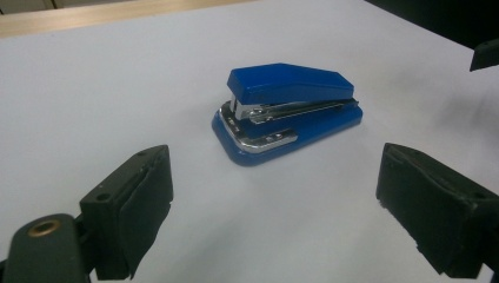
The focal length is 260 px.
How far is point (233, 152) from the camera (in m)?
0.185
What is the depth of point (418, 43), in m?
0.408
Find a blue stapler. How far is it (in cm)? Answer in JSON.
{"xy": [292, 105], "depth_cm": 19.9}
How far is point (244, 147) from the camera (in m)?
0.181
